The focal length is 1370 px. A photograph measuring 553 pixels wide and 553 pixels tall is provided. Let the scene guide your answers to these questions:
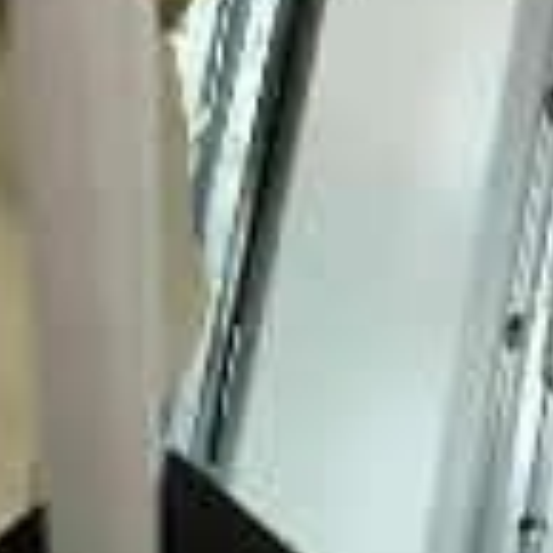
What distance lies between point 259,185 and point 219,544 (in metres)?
0.284

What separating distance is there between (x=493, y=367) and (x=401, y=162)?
0.206 feet

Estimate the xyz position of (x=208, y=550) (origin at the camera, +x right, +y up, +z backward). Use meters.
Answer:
(-0.004, -0.018, -0.091)

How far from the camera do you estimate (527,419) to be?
0.384 metres

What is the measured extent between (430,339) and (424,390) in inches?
0.56

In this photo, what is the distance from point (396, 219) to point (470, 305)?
0.032 m

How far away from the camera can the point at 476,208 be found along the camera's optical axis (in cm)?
38.9

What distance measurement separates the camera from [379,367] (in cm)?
37.8

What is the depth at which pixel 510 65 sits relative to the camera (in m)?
0.393

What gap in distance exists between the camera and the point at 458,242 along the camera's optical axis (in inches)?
15.24

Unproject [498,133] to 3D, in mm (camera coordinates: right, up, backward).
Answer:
(61, 39, -392)

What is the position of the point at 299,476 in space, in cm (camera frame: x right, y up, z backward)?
(0.6, -5.3, -37.0)

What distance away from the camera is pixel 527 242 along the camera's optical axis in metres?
0.390

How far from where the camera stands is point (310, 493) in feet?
1.217

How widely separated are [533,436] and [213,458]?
0.088m

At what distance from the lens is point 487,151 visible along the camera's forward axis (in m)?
0.390

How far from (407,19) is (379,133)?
0.032 m

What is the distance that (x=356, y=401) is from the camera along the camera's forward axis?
1.233ft
